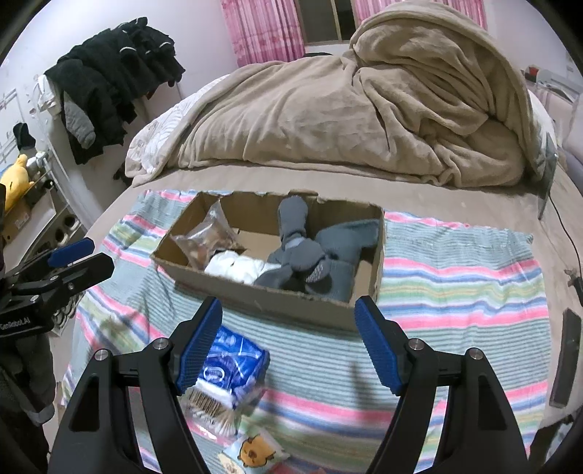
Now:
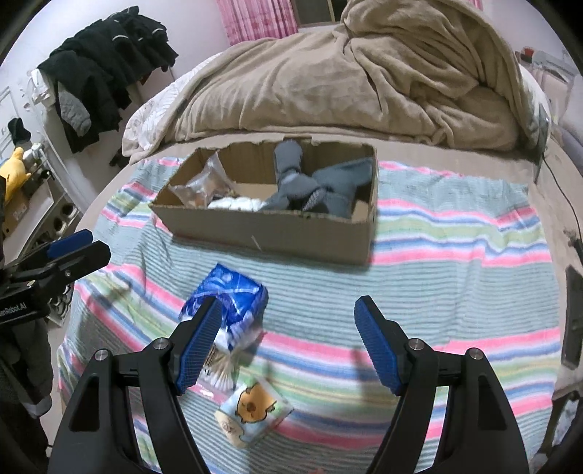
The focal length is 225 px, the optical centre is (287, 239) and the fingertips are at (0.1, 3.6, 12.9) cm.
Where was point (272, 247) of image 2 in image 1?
[274, 311]
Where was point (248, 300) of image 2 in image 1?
[251, 365]
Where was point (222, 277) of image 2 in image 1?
[226, 340]
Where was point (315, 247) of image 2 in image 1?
[317, 317]
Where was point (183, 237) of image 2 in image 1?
[186, 286]
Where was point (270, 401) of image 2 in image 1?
[270, 451]
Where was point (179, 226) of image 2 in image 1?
[181, 279]
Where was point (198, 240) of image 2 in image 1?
[201, 291]
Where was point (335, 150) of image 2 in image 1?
[341, 208]
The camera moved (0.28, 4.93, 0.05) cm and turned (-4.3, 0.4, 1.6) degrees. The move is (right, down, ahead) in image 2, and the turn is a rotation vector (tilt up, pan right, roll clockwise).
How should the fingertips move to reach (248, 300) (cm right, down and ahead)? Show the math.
In image 1: (251, 365)
Lens distortion: too large to triangulate
Depth by eye ≈ 18.9 cm
Right of the camera ≈ -3.5 cm
Down from the camera ≈ 5.4 cm
Offset = (right, down, depth) - fingertips = (-3.5, 5.4, 18.9) - (0.1, 3.6, 12.9) = (-3.6, 1.8, 6.0) cm
If I closed now, would that point be between the fingertips? no
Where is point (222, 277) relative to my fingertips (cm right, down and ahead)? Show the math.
In image 1: (226, 340)
Lens distortion: too large to triangulate
Depth by eye ≈ 20.5 cm
Right of the camera ≈ -6.2 cm
Down from the camera ≈ 3.7 cm
Offset = (right, down, depth) - fingertips = (-6.2, 3.7, 20.5) - (0.1, 3.6, 12.9) = (-6.3, 0.1, 7.6) cm
If I closed now, would that point be between the fingertips? no
